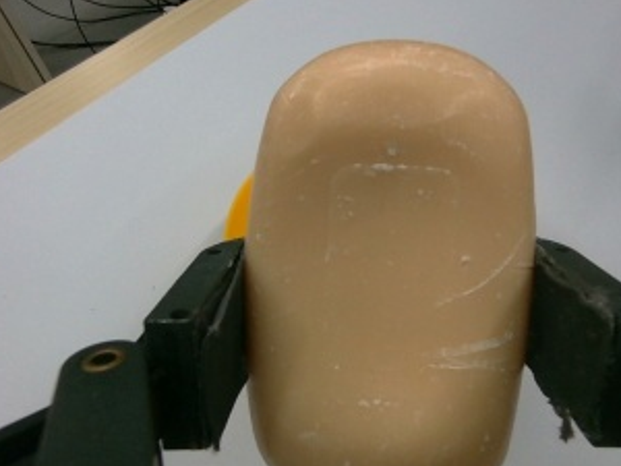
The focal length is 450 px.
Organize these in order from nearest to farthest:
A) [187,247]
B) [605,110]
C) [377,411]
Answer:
1. [377,411]
2. [187,247]
3. [605,110]

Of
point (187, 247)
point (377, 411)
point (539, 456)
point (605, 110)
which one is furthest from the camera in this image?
point (605, 110)

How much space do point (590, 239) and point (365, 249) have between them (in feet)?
0.686

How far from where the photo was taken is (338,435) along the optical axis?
7.8 centimetres

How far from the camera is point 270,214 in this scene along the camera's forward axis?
8.5 centimetres

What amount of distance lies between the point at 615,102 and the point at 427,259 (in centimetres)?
32.1

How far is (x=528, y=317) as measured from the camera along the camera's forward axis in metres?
0.086

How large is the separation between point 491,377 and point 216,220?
0.201m

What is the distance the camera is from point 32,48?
203.7 cm

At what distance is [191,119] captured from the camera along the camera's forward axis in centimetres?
32.2

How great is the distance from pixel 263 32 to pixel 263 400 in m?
0.379

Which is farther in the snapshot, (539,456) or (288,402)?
(539,456)

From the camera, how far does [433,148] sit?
0.077m

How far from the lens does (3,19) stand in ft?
6.356

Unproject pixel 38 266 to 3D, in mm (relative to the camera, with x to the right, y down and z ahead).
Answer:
(-142, 17, 246)

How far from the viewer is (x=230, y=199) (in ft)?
0.879

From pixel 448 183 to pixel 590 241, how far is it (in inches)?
7.86

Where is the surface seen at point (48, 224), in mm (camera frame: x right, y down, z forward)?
(-147, -5, 264)

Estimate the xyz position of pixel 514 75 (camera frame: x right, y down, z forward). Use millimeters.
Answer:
(159, -122, 337)

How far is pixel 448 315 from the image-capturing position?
0.255 ft

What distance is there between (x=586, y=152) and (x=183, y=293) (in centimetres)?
28.8

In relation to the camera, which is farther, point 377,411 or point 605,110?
point 605,110

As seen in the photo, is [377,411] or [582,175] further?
[582,175]
